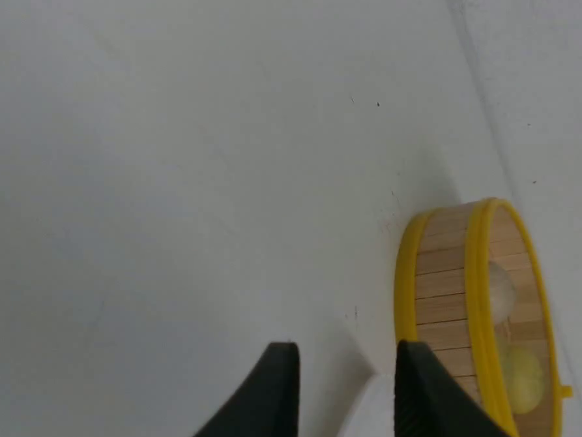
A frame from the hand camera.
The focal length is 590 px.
the spot at pixel (x=126, y=340) or the spot at pixel (x=439, y=134) in front	The spot at pixel (x=126, y=340)
measured depth of the spot at pixel (x=259, y=350)	0.269 metres
depth of the spot at pixel (x=552, y=144)	0.773 metres
the spot at pixel (x=380, y=124) z distance from camera	0.458 metres
depth reading for the spot at pixel (x=223, y=145)	0.276 metres
true distance the spot at pixel (x=439, y=134) to the spot at pixel (x=223, y=145)	0.371 metres
range the spot at pixel (x=552, y=144) to the spot at pixel (x=166, y=272)	0.684 metres
